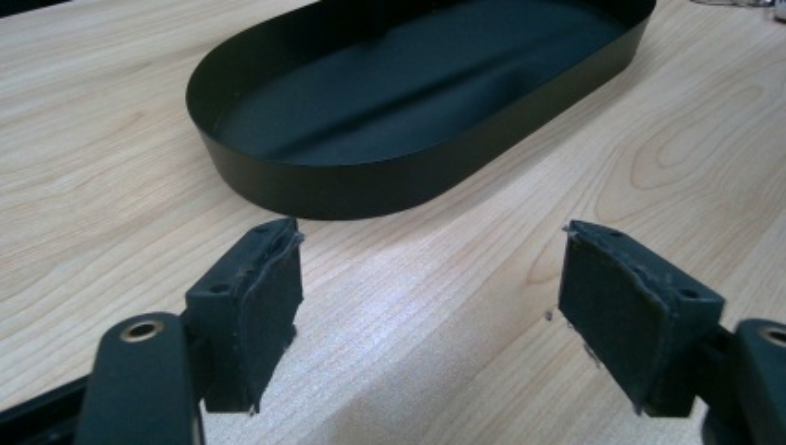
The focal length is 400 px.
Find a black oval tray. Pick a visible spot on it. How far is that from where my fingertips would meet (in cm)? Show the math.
Where the fingertips would meet: pixel (427, 249), depth: about 11.4 cm
Black oval tray: pixel (362, 99), depth: about 23.0 cm
Ahead = object depth - fingertip depth = 23.0 - 11.4 = 11.6 cm
Right of the fingertips: about -2.7 cm
Down from the fingertips: about -7.8 cm
Distance = sqrt(ahead^2 + right^2 + down^2) = sqrt(11.6^2 + (-2.7)^2 + (-7.8)^2) = 14.2 cm
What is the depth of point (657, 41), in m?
0.27
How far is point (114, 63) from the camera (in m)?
0.28
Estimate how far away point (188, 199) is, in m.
0.18
